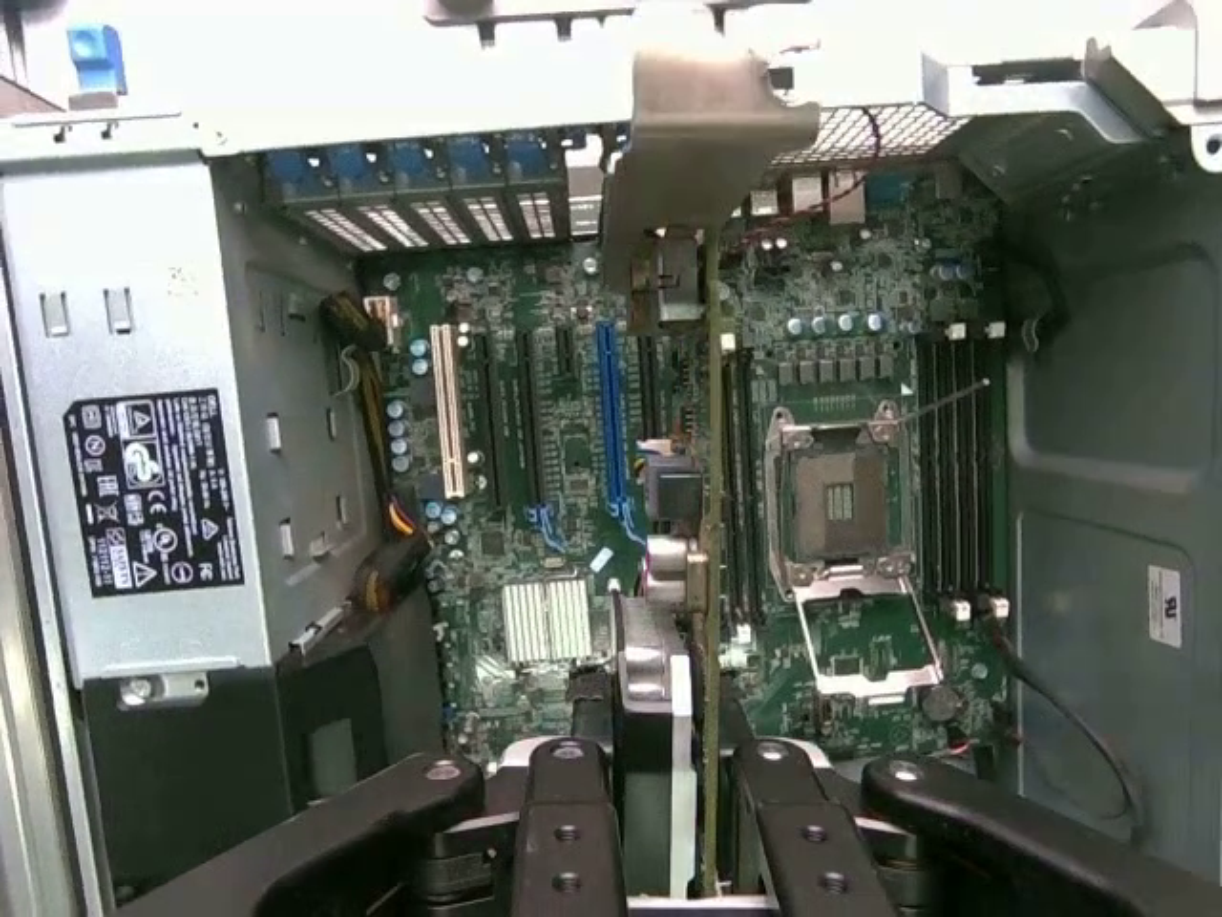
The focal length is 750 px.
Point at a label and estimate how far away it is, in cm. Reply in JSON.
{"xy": [157, 490], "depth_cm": 24.1}
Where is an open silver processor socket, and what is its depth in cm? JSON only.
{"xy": [841, 507], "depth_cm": 39.4}
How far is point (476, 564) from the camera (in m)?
0.392
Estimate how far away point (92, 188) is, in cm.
23.2
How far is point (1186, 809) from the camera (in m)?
0.286
